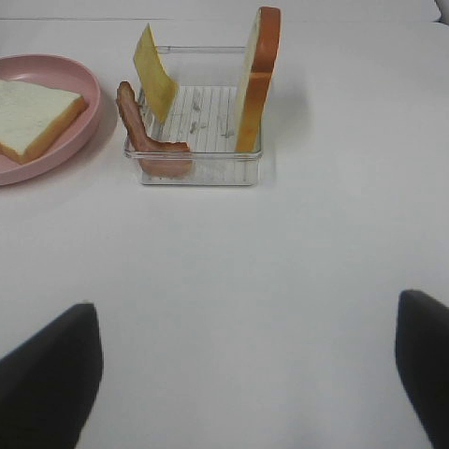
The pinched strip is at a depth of four hundred sixty-one millimetres.
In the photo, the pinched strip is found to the left of the gripper.
